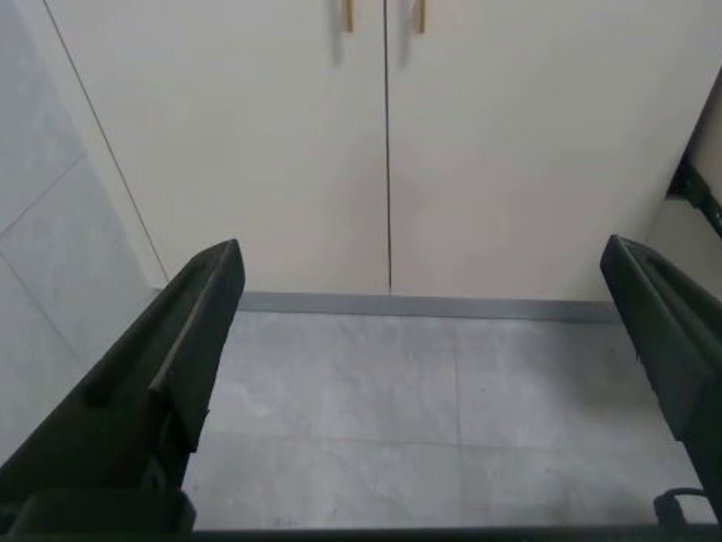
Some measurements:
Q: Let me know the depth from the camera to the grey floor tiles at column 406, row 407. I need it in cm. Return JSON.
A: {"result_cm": 87.5}
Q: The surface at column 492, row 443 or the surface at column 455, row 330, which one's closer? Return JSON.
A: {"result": "surface at column 492, row 443"}
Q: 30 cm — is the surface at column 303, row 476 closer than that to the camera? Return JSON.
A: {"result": false}
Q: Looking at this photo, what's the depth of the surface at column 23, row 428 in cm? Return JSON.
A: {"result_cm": 65.8}
